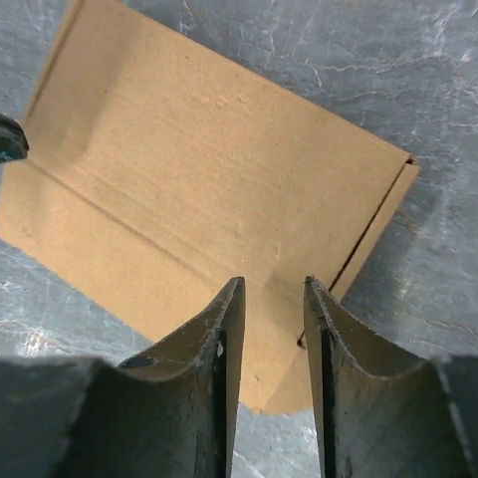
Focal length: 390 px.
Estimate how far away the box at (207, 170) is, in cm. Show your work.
Real size ≈ 13.6 cm
Opposite edges: (127, 324), (257, 76)
Size in the image = √((257 − 127)² + (324 − 76)²) = 280 px
Distance from the camera = focal length × real size ÷ size in the image = 390 × 13.6 ÷ 280 = 18.9 cm
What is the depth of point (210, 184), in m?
0.174
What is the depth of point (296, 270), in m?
0.167
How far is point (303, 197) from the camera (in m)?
0.165
